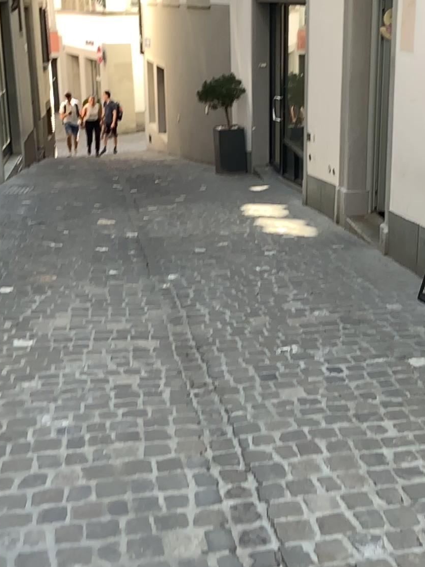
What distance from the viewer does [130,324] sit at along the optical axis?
14.1 ft

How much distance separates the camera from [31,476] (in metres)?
2.70

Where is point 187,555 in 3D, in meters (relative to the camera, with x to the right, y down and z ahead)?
(-0.07, 0.73, 2.27)

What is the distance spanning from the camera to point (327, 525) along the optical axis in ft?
7.79

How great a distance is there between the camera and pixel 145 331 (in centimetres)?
417

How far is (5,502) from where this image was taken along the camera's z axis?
255cm

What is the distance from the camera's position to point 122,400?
3.29m

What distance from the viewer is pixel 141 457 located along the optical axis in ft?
9.22

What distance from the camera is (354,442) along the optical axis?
112 inches

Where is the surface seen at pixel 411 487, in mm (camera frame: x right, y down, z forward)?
(612, 625, 2537)

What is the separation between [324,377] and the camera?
3464mm

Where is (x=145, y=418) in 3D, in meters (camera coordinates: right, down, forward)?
(-0.25, 0.50, 3.11)
